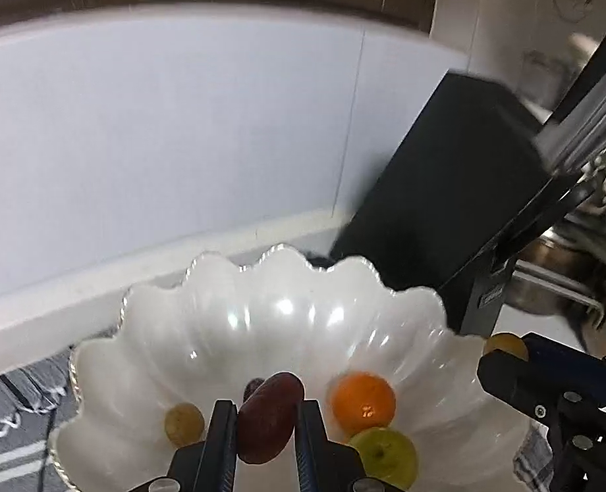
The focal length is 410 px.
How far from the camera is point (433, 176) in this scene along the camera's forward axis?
0.973 ft

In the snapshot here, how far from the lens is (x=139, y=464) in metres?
0.203

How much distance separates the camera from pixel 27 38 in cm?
18.1

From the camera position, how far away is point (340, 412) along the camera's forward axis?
0.824 feet

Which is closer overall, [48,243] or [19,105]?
[19,105]

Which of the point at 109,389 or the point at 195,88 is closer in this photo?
the point at 109,389

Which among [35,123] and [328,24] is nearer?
[35,123]

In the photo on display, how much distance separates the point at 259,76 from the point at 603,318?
1.403ft

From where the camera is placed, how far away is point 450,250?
0.297 m

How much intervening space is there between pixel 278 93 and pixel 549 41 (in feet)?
1.276

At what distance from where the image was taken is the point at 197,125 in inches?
11.47

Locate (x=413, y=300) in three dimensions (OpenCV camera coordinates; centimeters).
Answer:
(8.7, 4.1, 30.9)

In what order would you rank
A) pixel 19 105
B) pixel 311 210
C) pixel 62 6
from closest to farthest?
pixel 19 105 < pixel 62 6 < pixel 311 210

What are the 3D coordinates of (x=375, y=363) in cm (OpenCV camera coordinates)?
(5.8, 9.0, 30.4)

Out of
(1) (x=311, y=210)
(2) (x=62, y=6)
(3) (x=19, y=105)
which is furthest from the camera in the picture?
(1) (x=311, y=210)

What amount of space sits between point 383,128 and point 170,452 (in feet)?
1.187

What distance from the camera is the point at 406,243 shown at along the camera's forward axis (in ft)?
1.091

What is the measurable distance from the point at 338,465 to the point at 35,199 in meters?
0.263

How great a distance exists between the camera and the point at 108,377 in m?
0.220

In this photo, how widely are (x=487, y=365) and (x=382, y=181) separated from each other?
0.221m

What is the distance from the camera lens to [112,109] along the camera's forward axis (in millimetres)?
243

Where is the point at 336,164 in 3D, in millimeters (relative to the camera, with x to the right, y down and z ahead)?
(35, -83, 403)

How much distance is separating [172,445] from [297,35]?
1.043 feet
